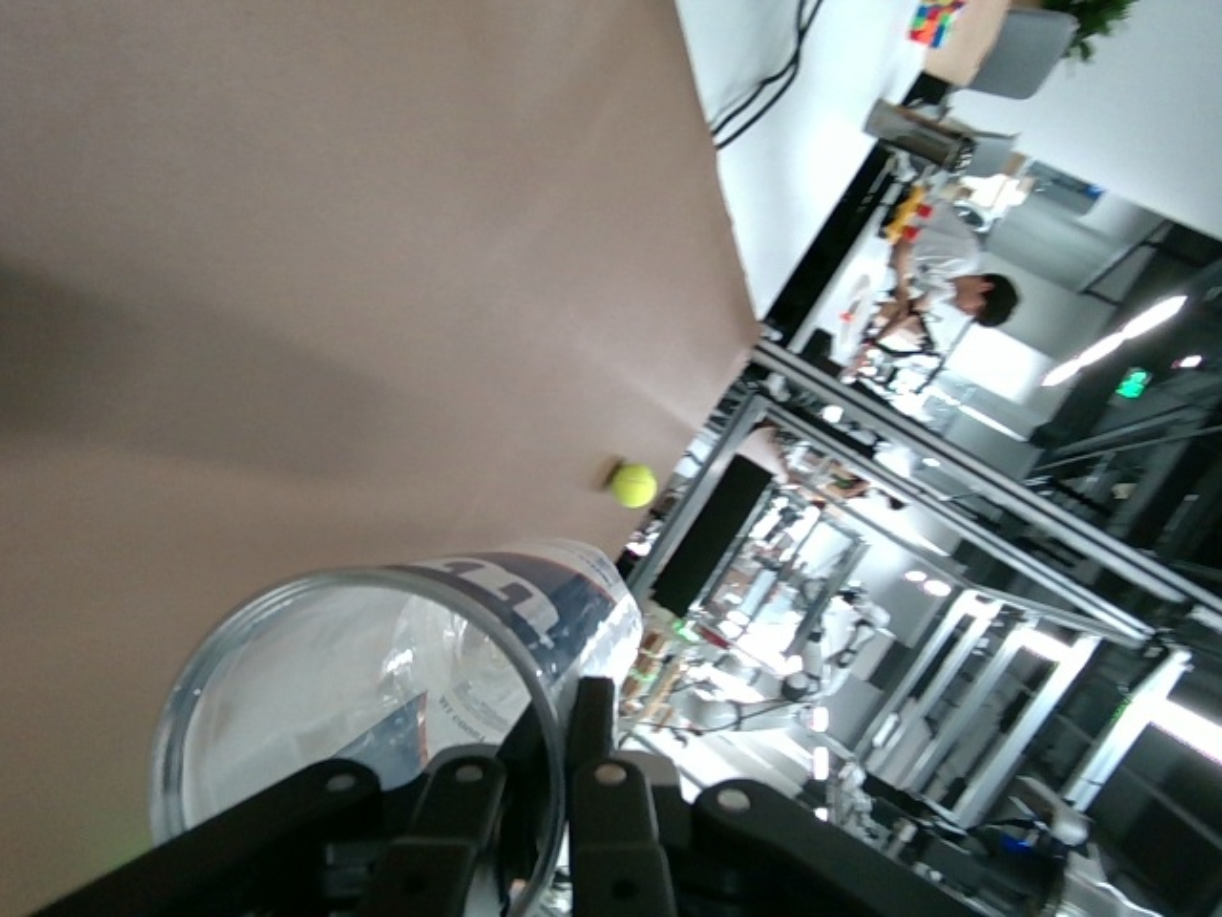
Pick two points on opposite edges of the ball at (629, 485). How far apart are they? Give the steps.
True size ≈ 7.2 cm
Opposite edges: (610, 485), (657, 485)
Size in the image = 657 - 610 = 47 px
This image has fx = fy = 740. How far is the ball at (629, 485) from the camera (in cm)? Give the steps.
Depth = focal length * true size / size in the image = 740 * 7.2 / 47 = 113.4 cm
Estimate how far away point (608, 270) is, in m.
0.716
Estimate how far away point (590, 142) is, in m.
0.561
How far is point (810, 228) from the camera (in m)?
1.375
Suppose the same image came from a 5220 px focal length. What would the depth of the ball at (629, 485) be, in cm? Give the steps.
Depth = focal length * true size / size in the image = 5220 * 7.2 / 47 = 799.7 cm
